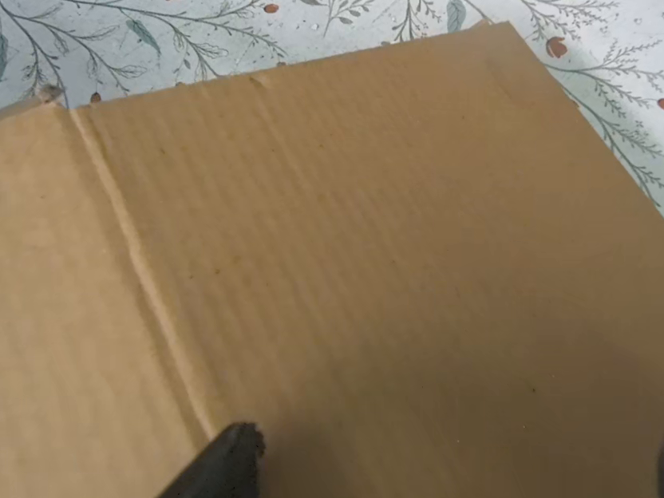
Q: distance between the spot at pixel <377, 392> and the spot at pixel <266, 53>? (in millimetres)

209

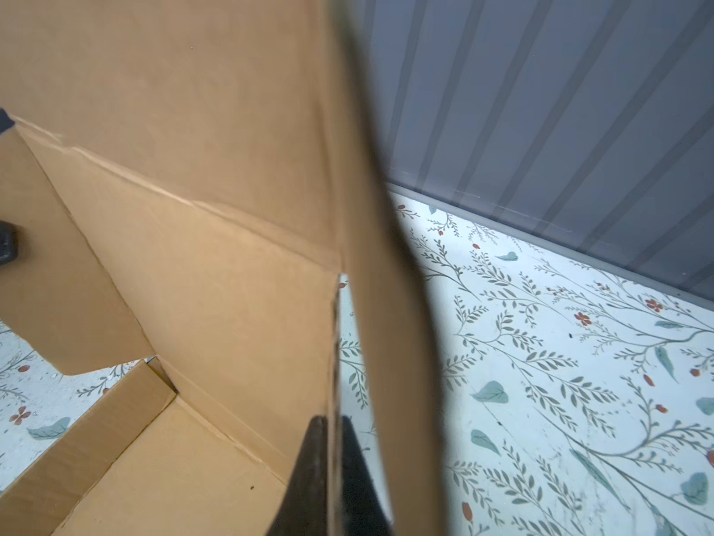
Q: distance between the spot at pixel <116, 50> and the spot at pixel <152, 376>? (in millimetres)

216

